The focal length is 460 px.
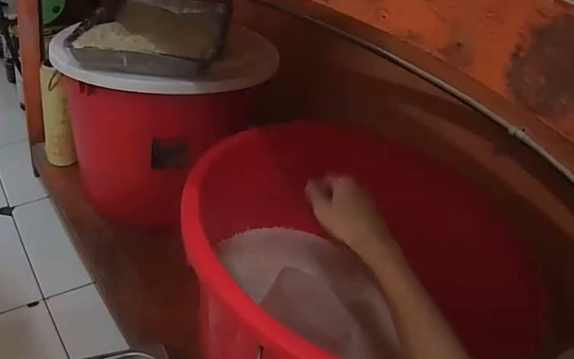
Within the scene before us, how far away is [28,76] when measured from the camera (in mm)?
1090

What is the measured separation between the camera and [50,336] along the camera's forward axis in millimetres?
867

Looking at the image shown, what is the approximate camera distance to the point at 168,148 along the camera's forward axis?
36.29 inches

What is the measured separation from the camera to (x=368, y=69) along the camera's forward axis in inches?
53.61

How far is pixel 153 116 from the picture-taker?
88.5 cm

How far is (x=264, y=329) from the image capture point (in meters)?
0.39

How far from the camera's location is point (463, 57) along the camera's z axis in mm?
223

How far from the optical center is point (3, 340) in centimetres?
80.6
